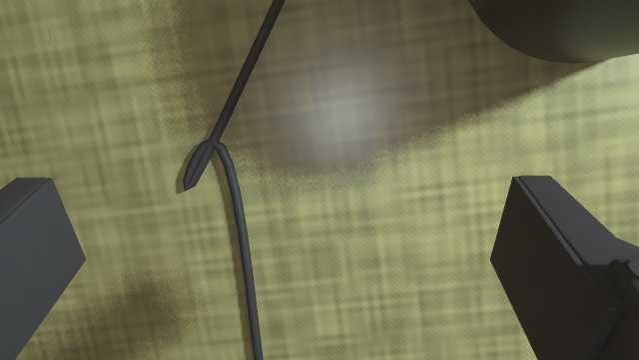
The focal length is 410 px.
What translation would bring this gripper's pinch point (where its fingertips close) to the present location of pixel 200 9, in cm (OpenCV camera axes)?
(-3.9, -7.6, 7.3)

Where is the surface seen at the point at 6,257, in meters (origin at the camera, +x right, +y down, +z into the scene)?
(-0.055, 0.014, 0.073)

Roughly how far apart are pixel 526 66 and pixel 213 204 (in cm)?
13.7

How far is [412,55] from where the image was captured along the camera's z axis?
0.160 metres

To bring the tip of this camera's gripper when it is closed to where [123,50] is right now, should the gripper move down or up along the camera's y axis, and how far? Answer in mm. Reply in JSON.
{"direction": "up", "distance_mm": 61}

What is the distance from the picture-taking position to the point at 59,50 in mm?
170

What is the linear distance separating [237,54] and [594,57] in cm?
12.8

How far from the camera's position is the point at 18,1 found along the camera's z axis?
167 mm

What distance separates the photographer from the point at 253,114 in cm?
16.8

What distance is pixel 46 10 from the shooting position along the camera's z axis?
6.58 inches

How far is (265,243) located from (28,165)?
0.355ft

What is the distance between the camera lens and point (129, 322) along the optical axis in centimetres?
18.9

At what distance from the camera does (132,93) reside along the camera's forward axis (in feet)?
0.559

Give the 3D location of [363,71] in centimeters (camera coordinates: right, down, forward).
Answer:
(1.7, -4.2, 16.2)

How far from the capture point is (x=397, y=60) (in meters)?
0.161

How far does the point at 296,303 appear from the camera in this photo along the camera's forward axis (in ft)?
0.596

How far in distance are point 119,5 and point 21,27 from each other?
43 mm

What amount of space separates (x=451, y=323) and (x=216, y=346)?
105 mm

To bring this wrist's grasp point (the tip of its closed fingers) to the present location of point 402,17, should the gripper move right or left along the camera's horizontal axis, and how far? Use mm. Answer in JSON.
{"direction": "right", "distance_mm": 40}

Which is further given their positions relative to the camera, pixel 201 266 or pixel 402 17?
pixel 201 266

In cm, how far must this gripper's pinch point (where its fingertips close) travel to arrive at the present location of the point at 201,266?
10.6

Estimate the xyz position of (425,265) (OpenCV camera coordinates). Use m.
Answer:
(0.045, 0.036, 0.174)

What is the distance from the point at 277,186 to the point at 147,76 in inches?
2.72
